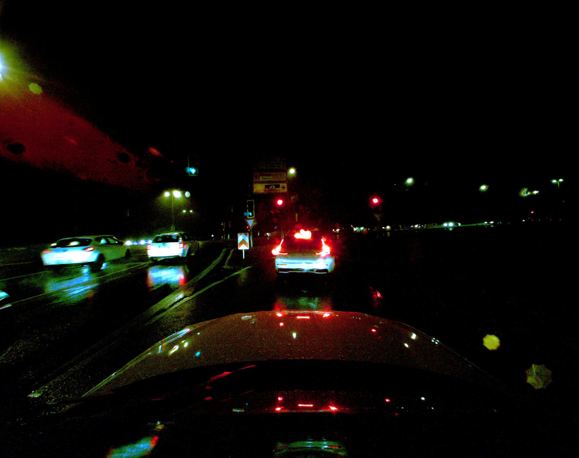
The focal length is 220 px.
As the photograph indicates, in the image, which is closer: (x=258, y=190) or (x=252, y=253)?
(x=252, y=253)

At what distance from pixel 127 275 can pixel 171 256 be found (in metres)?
2.70

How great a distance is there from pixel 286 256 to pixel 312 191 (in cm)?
4754

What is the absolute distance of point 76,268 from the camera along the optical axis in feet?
22.6

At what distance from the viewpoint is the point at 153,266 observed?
9.62 metres

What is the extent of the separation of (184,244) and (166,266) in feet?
5.09

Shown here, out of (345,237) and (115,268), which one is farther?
(345,237)

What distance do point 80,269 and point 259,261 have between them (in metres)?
6.01

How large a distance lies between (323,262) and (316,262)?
0.17 metres

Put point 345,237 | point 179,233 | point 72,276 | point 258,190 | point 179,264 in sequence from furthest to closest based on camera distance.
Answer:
point 345,237, point 258,190, point 179,233, point 179,264, point 72,276

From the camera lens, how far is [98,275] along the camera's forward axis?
24.0 feet

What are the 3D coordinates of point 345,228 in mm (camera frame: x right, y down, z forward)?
(9287, 91, 38688)

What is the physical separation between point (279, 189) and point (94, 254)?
415 inches

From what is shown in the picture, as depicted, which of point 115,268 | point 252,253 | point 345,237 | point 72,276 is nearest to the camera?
point 72,276

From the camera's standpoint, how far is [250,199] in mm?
15857

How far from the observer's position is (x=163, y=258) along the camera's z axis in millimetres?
10040

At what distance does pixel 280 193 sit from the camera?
17.7m

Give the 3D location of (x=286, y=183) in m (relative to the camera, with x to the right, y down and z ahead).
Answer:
(-0.50, -3.14, 15.69)

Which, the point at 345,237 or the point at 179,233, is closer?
the point at 179,233

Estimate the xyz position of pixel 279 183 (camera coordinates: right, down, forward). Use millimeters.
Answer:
(-1010, -3120, 15621)

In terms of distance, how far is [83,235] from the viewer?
938 centimetres

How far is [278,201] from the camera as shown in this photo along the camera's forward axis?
1492 inches

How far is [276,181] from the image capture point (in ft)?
51.2
